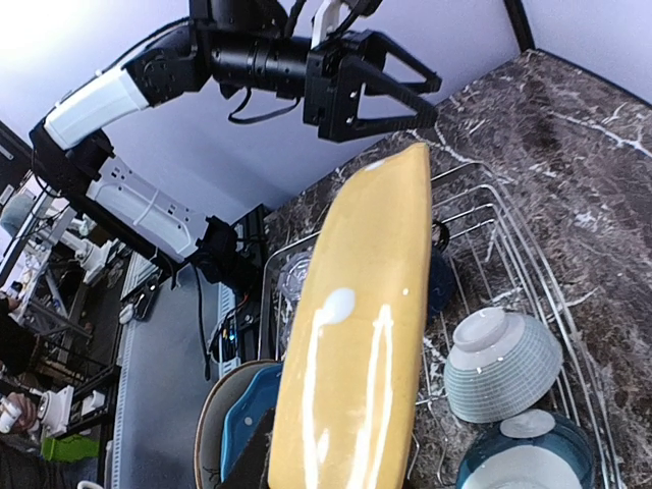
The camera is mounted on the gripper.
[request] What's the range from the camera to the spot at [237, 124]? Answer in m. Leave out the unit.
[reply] 0.646
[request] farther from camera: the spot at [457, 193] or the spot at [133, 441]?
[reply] spot at [133, 441]
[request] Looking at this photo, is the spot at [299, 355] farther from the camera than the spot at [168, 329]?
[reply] no
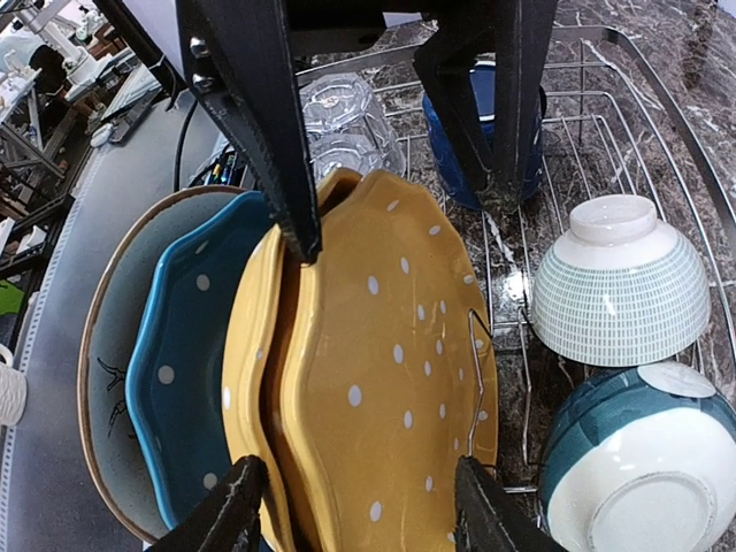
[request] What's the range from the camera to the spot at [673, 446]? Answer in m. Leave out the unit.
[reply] 0.108
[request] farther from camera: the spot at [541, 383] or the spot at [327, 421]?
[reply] spot at [541, 383]
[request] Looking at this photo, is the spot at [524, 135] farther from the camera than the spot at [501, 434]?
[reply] no
